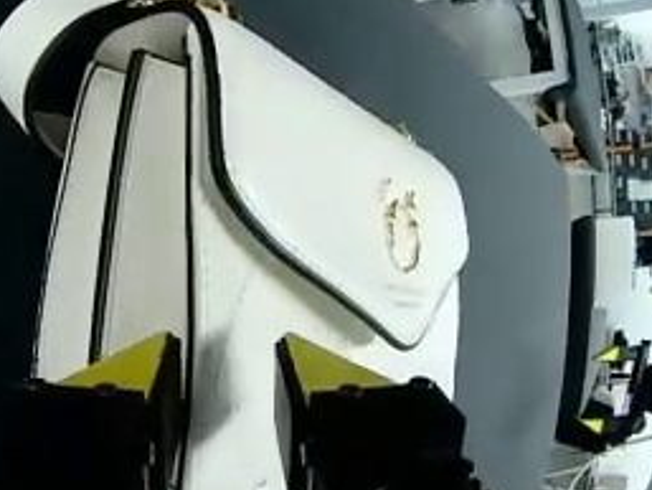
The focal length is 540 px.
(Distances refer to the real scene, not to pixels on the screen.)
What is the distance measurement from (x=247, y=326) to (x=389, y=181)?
0.266ft

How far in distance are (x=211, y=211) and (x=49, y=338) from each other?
0.175 ft

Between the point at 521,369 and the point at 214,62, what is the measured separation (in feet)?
2.185

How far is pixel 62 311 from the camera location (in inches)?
4.72

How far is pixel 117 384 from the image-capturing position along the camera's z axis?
0.285ft

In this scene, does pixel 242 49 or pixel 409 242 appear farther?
pixel 409 242

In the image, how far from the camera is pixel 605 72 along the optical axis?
192.90 inches

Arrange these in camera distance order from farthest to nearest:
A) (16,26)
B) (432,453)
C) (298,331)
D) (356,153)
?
(356,153)
(298,331)
(16,26)
(432,453)

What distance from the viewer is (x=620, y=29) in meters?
4.829

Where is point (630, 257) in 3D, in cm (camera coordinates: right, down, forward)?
(114.2, 9.5, 178.1)

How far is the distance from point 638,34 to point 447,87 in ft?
19.255

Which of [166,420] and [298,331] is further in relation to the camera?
[298,331]

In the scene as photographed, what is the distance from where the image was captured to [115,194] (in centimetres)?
11.7

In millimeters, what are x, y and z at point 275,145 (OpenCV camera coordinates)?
(-12, -24, 129)

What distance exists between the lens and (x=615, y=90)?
4.855 metres

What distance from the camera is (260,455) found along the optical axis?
0.407 feet

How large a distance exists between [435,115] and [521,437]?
53.9cm

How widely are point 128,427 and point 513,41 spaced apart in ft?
15.363

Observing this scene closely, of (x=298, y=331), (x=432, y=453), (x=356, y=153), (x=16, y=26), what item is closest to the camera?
(x=432, y=453)

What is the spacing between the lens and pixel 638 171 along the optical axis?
4.661 m

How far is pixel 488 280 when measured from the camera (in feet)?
1.698

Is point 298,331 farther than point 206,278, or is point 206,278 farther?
point 298,331

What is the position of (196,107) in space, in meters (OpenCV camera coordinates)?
(-0.029, -0.031, 0.116)
